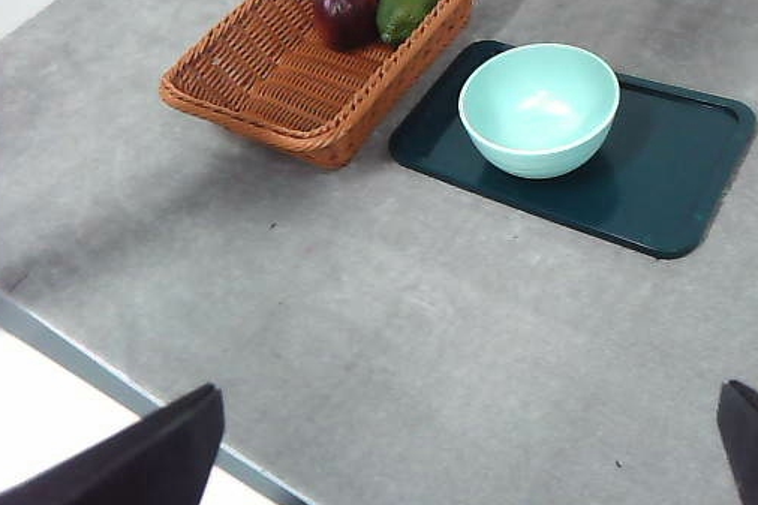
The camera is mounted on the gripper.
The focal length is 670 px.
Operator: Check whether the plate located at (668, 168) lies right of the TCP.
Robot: yep
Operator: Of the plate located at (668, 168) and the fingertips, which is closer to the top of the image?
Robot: the plate located at (668, 168)
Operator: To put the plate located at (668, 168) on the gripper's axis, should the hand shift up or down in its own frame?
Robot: down
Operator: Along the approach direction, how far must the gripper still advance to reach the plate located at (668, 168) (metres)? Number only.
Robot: 0.398
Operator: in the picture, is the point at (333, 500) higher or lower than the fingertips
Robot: lower
